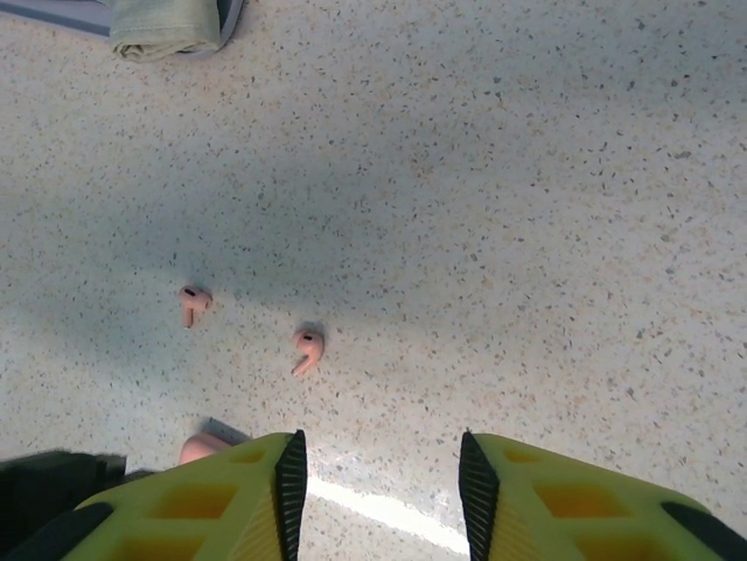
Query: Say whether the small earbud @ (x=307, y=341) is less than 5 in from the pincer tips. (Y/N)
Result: N
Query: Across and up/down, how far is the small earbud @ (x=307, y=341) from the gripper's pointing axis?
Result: left: 1.8 in / down: 3.5 in
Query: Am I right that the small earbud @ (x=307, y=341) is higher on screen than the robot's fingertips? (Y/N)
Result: Y
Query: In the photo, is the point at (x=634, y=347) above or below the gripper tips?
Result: above
